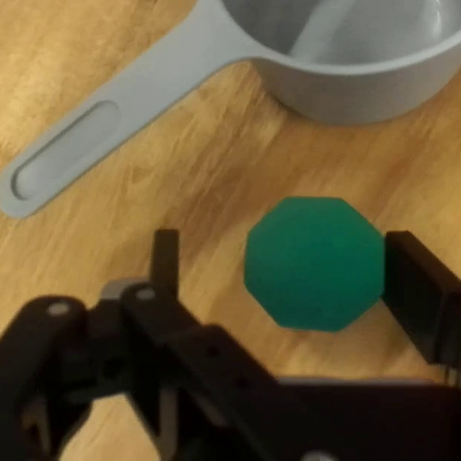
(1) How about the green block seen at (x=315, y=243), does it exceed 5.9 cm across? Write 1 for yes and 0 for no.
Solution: 0
